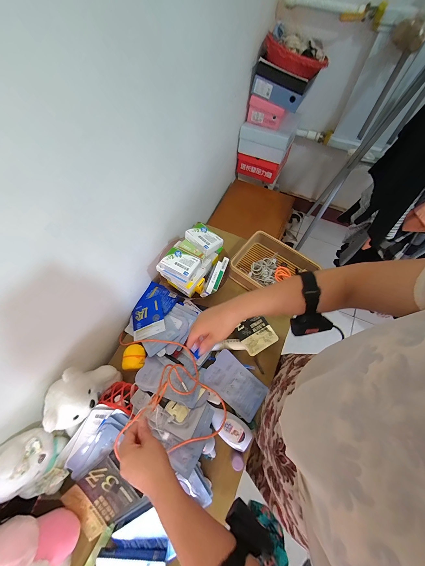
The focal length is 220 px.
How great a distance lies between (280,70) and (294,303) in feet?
3.368

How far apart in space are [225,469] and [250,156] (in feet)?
4.238

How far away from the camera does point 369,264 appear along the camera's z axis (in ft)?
1.167

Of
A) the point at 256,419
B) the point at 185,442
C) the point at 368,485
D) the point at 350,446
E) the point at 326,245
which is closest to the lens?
the point at 368,485

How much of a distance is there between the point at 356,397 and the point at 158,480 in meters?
0.322

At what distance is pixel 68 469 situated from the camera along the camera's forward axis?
564 mm

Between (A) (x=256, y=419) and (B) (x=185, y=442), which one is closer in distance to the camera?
(B) (x=185, y=442)

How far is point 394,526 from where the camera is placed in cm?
16.0

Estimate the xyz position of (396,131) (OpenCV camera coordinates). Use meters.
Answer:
(0.873, -0.716, 1.047)

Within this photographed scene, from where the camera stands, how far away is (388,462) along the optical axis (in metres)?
0.185

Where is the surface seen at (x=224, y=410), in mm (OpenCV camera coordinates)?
(35, 369, 640)

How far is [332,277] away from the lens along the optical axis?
372 mm

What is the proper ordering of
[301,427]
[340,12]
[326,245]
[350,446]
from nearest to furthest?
[350,446] < [301,427] < [340,12] < [326,245]

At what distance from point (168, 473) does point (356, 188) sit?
1464 mm

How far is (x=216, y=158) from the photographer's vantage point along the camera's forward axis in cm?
108.1

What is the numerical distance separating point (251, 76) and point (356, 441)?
4.197 ft

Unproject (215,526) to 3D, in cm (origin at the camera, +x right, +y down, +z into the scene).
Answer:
(0.4, 34.9, 31.7)

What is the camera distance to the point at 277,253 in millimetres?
868

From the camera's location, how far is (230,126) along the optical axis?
3.329 ft

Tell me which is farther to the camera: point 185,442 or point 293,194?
point 293,194

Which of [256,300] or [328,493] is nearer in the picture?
[328,493]

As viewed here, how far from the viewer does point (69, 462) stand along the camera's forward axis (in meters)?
0.561

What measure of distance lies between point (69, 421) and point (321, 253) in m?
1.572
